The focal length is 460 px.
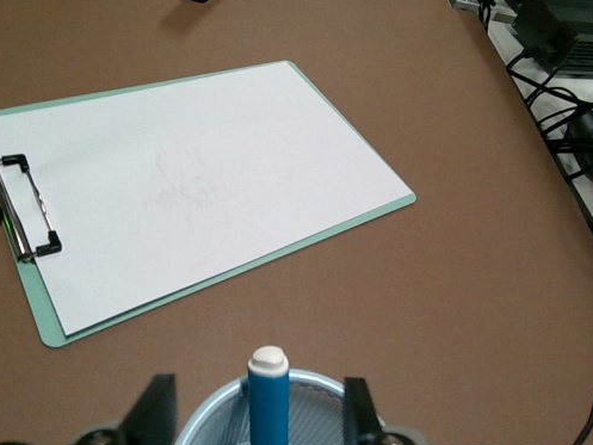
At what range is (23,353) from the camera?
10.23 inches

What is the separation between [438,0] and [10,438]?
747mm

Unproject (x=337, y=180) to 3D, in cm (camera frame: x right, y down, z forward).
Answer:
(3.5, -3.6, 40.5)

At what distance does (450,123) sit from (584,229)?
169 millimetres

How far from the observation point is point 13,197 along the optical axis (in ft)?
1.049

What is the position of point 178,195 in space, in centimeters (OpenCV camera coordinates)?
(-9.1, -2.1, 35.6)

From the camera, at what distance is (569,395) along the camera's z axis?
318mm

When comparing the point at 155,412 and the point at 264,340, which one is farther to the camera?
the point at 264,340

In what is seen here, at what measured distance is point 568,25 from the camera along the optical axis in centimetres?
61.2

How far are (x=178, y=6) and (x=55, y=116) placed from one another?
232 millimetres

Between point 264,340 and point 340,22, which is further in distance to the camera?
point 340,22

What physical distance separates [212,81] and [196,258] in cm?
21.2

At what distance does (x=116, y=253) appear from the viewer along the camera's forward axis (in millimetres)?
311

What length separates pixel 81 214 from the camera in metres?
0.326

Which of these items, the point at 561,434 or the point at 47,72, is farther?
the point at 47,72

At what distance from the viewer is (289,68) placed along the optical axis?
0.502 m

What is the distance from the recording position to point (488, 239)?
400mm

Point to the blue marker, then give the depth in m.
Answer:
(267,432), 0.167 m
